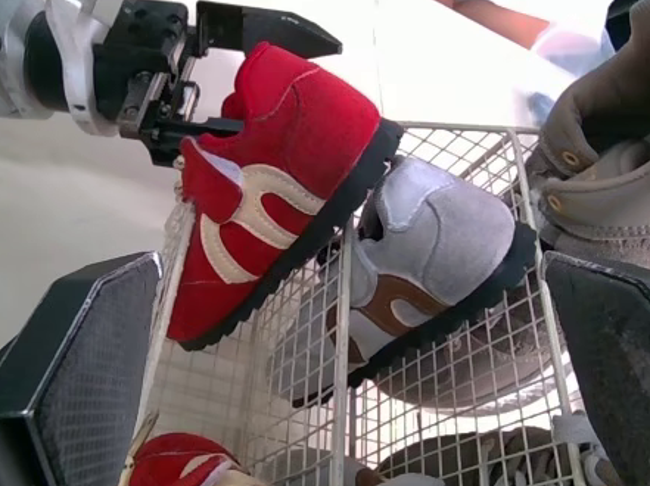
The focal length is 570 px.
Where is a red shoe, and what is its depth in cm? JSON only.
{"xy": [270, 189], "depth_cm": 22.8}
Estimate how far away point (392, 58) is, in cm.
60.4
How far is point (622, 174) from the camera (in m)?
0.223
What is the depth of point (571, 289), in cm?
9.3
